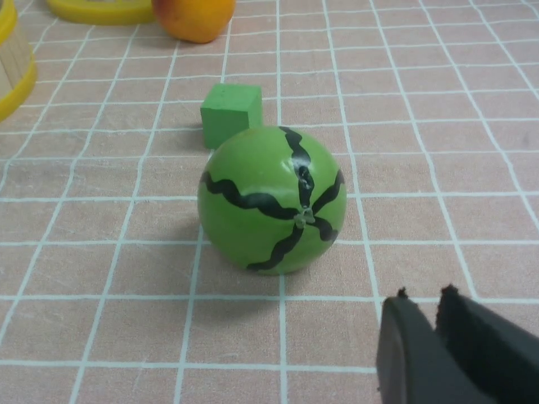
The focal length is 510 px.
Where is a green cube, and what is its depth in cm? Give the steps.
Position in the image: (231, 110)
Edges: (201, 116), (262, 115)
Apparent span = √((262 - 201)² + (116 - 115)²) = 61 px
Real span ≈ 4.4 cm
Depth = focal length · real span / apparent span = 510 · 4.4 / 61 = 36.8 cm
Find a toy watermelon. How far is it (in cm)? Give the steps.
Position in the image: (273, 189)
Edges: (220, 147), (324, 251)
Apparent span = √((324 - 220)² + (251 - 147)²) = 147 px
Real span ≈ 7.1 cm
Depth = focal length · real span / apparent span = 510 · 7.1 / 147 = 24.6 cm
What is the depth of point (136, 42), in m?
0.499
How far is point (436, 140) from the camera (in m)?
0.346
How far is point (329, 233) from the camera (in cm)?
23.8
